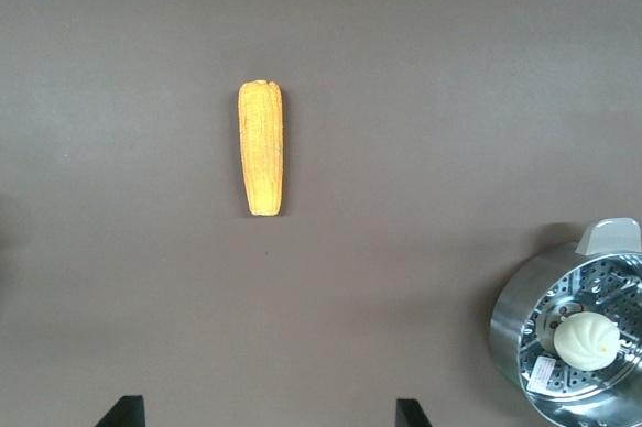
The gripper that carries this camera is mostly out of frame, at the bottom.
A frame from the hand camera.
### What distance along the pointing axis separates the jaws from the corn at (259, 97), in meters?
About 0.33 m, forward only.

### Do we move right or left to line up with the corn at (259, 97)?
I'm going with left.

